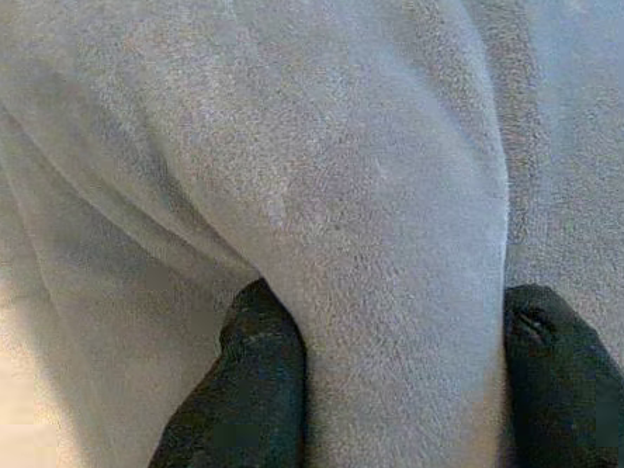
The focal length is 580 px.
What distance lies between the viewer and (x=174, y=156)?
0.281 ft

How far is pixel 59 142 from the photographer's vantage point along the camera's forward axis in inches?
4.00

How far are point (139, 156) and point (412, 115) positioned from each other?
0.136 feet

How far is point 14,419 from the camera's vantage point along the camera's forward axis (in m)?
0.152

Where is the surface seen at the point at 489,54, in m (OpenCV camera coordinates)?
(0.031, -0.032, 0.102)

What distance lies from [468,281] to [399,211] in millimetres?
14

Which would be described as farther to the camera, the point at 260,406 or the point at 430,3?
the point at 430,3

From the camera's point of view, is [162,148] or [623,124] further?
[623,124]

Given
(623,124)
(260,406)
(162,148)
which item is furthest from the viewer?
(623,124)

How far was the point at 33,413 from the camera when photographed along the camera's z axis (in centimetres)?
15.3

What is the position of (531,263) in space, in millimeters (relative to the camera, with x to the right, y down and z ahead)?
(39, 5, 100)

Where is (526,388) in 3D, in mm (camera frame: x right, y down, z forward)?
(27, 20, 70)

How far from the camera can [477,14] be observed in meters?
0.103

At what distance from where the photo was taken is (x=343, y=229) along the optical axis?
0.076 m

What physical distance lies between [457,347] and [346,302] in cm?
1.6

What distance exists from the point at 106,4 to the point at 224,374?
0.192ft

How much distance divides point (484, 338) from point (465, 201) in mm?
21

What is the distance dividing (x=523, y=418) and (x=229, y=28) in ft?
0.223

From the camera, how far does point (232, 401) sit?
0.212ft

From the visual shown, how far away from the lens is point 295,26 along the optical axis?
0.088m

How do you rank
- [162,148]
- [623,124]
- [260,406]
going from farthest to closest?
[623,124]
[162,148]
[260,406]

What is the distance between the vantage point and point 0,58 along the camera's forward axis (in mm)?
103
